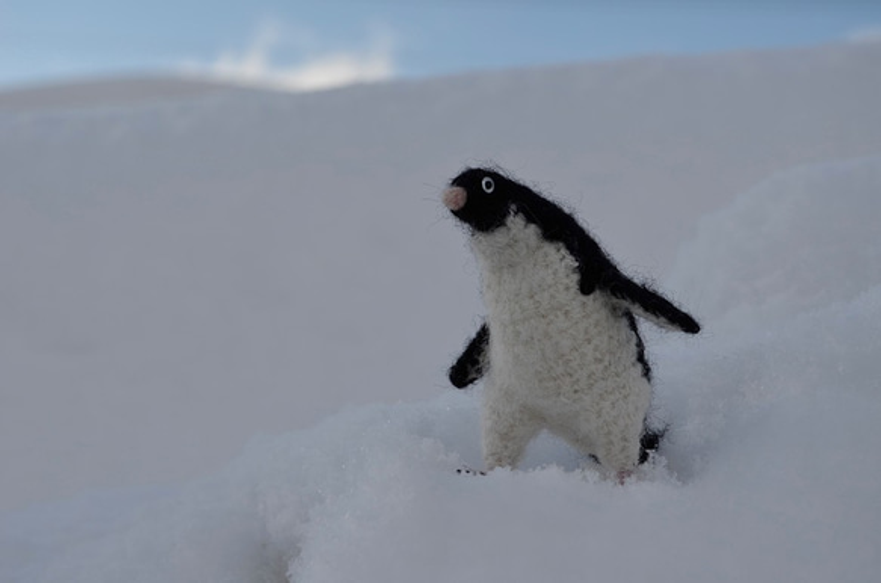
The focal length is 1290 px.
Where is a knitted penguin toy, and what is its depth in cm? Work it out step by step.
Location: (555, 328)
Edges: (491, 171), (618, 479)
Apparent size = √((618 − 491)² + (479 − 171)²) = 333 px
True size ≈ 12.0 cm
Depth = focal length × true size / apparent size = 1290 × 12.0 / 333 = 46.5 cm
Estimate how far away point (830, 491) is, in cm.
43.4
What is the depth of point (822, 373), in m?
0.491
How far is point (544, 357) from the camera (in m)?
0.465
